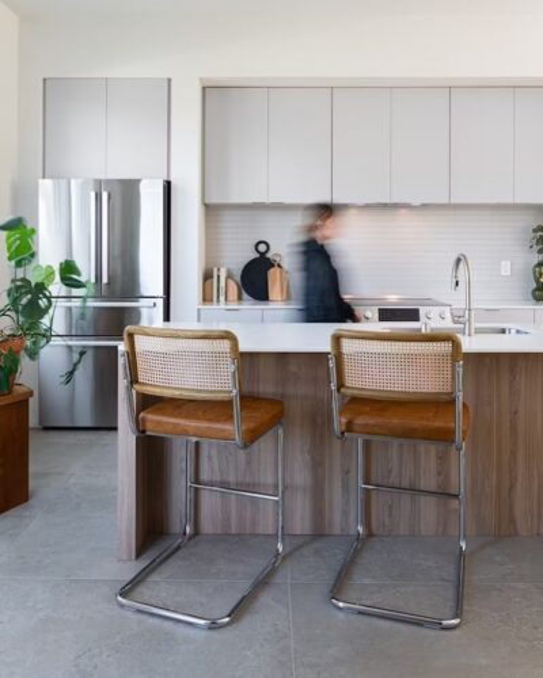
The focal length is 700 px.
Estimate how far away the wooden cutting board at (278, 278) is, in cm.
535.9
